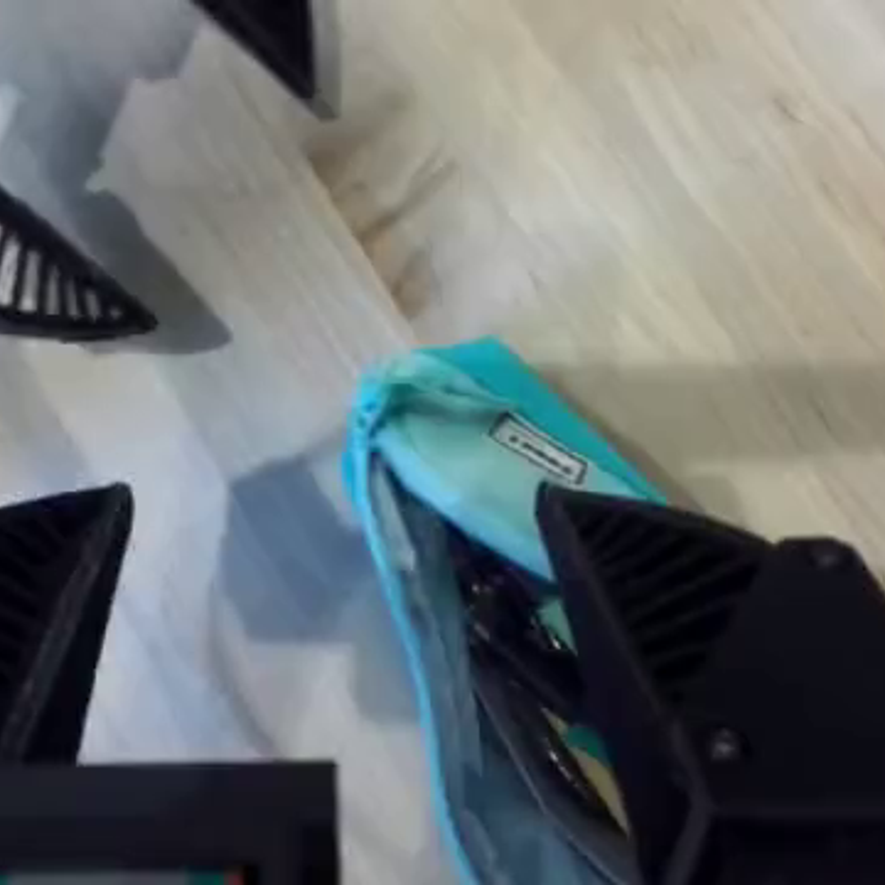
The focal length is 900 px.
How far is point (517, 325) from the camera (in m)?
0.33
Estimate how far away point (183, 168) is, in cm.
34.9
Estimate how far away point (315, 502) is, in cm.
34.3
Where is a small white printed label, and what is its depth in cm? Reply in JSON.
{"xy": [512, 433], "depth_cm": 28.2}
